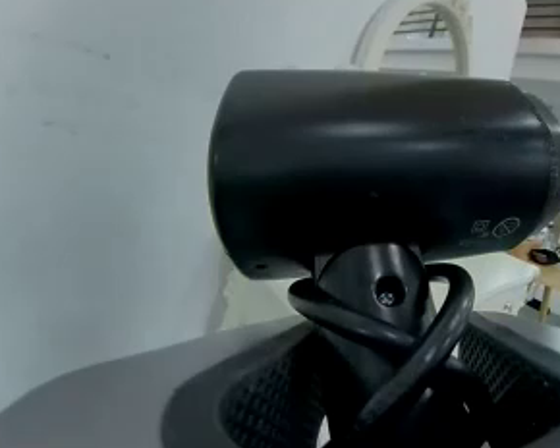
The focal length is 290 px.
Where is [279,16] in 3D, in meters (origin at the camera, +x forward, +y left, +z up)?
(0.553, 0.031, 0.441)

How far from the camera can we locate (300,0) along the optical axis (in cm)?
55.1

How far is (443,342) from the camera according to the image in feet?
0.260

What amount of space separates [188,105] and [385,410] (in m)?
0.603

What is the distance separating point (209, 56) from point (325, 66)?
27.6 centimetres

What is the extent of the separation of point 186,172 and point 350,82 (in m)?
0.575

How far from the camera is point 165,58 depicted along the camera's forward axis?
51.2 centimetres

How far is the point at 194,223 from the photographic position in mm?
672

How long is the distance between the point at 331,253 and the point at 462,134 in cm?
6.1

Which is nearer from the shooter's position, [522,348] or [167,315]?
[522,348]

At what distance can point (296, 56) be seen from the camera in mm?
608

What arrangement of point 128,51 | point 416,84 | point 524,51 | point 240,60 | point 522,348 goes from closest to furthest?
point 522,348
point 416,84
point 128,51
point 240,60
point 524,51

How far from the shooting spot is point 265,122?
91 mm

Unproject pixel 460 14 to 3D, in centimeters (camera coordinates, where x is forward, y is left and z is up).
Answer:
(66.0, -53.7, 68.3)

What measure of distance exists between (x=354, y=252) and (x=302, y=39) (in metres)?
0.657

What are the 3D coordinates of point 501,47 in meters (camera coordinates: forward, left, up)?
(0.898, -0.953, 0.806)

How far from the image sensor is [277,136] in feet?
0.294

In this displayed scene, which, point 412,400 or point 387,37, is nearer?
point 412,400

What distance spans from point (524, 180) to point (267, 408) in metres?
0.114

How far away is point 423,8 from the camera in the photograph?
0.652 meters

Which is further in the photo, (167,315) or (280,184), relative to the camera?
(167,315)

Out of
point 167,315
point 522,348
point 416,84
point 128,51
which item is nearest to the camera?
point 522,348

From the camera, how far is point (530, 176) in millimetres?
76
